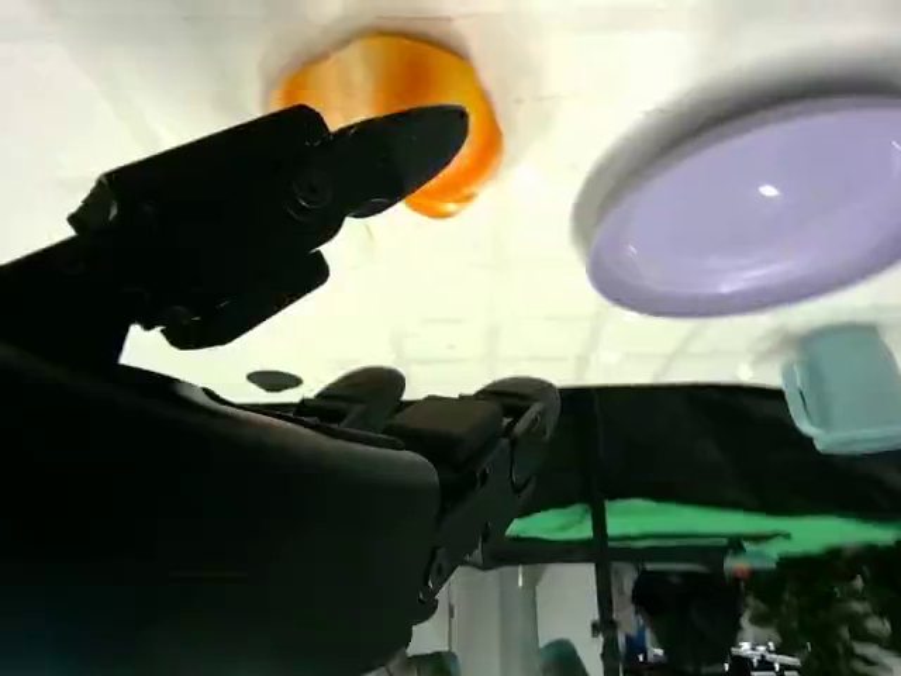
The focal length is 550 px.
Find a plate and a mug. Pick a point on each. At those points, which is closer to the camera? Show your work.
Plate: pixel (760, 213), depth: about 32.0 cm
Mug: pixel (843, 387), depth: about 45.5 cm
Depths: 32.0 < 45.5
Closer: plate
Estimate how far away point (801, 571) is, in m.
3.789
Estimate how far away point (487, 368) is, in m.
0.555
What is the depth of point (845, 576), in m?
3.665
